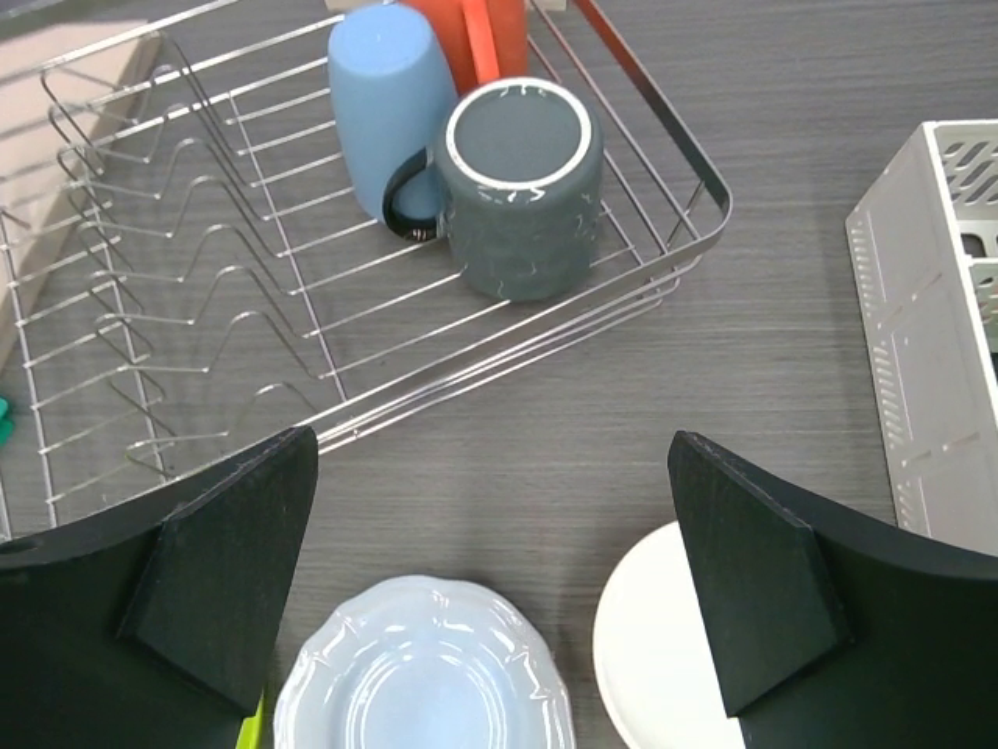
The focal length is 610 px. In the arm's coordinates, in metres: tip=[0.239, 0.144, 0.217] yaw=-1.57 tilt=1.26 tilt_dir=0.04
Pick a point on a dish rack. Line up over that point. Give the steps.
Dish rack: pixel (223, 303)
Where the gripper would land: (542, 544)
Offset right in the picture ≈ -0.212 m
Offset up in the picture ≈ 0.157 m
Picture right, in the arm's axes = (cos(yaw), sin(yaw)) = (cos(-1.57), sin(-1.57)) = (0.001, -1.000)
Picture up, in the arm's axes = (-sin(yaw), cos(yaw)) = (1.000, 0.001)
Move = offset right × picture right + offset up × picture up = -0.212 × (0.001, -1.000) + 0.157 × (1.000, 0.001) = (0.157, 0.212) m
New position = tip + move = (0.239, 0.144) + (0.157, 0.212) = (0.396, 0.356) m
Length of the move = √(0.157² + 0.212²) = 0.264 m
Already lined up (within 0.02 m)? 0.264 ≥ 0.02, so no
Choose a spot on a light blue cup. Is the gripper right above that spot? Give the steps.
Light blue cup: pixel (393, 89)
Where the gripper would land: (542, 544)
Offset right in the picture ≈ -0.060 m
Offset up in the picture ≈ 0.199 m
Picture right, in the arm's axes = (cos(yaw), sin(yaw)) = (cos(-1.57), sin(-1.57)) = (0.001, -1.000)
Picture up, in the arm's axes = (-sin(yaw), cos(yaw)) = (1.000, 0.001)
Move = offset right × picture right + offset up × picture up = -0.060 × (0.001, -1.000) + 0.199 × (1.000, 0.001) = (0.199, 0.060) m
New position = tip + move = (0.239, 0.144) + (0.199, 0.060) = (0.438, 0.204) m
Length of the move = √(0.199² + 0.060²) = 0.208 m
Lined up (within 0.02 m)? 0.208 ≥ 0.02, so no
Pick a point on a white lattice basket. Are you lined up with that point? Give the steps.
White lattice basket: pixel (923, 227)
Where the gripper would land: (542, 544)
Offset right in the picture ≈ 0.200 m
Offset up in the picture ≈ 0.145 m
Picture right, in the arm's axes = (cos(yaw), sin(yaw)) = (cos(-1.57), sin(-1.57)) = (0.001, -1.000)
Picture up, in the arm's axes = (-sin(yaw), cos(yaw)) = (1.000, 0.001)
Move = offset right × picture right + offset up × picture up = 0.200 × (0.001, -1.000) + 0.145 × (1.000, 0.001) = (0.145, -0.200) m
New position = tip + move = (0.239, 0.144) + (0.145, -0.200) = (0.384, -0.056) m
Length of the move = √(0.145² + (-0.200)²) = 0.247 m
Lined up (within 0.02 m)? 0.247 ≥ 0.02, so no
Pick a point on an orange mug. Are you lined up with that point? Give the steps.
Orange mug: pixel (479, 31)
Where the gripper would land: (542, 544)
Offset right in the picture ≈ -0.021 m
Offset up in the picture ≈ 0.255 m
Picture right, in the arm's axes = (cos(yaw), sin(yaw)) = (cos(-1.57), sin(-1.57)) = (0.001, -1.000)
Picture up, in the arm's axes = (-sin(yaw), cos(yaw)) = (1.000, 0.001)
Move = offset right × picture right + offset up × picture up = -0.021 × (0.001, -1.000) + 0.255 × (1.000, 0.001) = (0.255, 0.021) m
New position = tip + move = (0.239, 0.144) + (0.255, 0.021) = (0.494, 0.165) m
Length of the move = √(0.255² + 0.021²) = 0.256 m
Lined up (within 0.02 m)? 0.256 ≥ 0.02, so no
